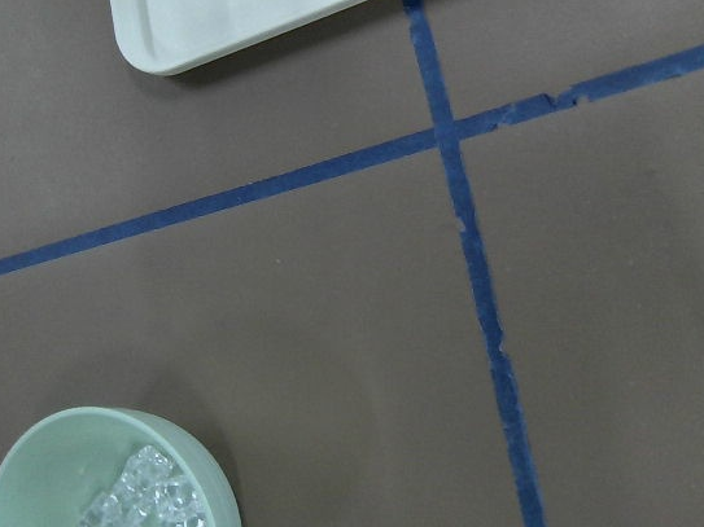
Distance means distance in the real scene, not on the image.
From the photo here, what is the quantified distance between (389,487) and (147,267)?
0.584 ft

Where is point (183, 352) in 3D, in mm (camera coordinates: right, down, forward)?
(-93, 49, 329)

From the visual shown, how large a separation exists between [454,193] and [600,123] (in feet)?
0.230

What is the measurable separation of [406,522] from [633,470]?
104 mm

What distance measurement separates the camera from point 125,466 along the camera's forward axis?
1.047ft

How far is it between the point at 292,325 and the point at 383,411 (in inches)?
2.47

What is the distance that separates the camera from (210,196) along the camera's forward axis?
0.328m

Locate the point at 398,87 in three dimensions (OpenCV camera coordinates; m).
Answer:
(0.023, -0.087, 0.296)

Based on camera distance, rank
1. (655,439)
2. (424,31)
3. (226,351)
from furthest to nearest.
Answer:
(226,351) > (424,31) > (655,439)

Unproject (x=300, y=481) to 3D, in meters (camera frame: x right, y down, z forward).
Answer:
(-0.026, 0.110, 0.303)

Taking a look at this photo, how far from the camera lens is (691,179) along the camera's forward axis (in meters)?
0.253

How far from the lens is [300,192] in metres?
0.310

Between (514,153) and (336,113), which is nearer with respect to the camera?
(514,153)

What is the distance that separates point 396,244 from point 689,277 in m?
0.127

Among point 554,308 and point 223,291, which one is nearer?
point 554,308

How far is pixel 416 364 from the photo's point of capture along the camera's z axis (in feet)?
0.941

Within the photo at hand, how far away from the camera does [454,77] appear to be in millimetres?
287

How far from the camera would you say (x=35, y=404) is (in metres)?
0.361

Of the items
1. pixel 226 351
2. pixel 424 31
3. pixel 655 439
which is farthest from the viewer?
pixel 226 351

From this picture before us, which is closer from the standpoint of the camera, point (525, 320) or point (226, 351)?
point (525, 320)

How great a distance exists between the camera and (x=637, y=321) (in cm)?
25.7

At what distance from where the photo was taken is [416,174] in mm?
291

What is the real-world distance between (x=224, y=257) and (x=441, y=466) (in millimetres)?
154
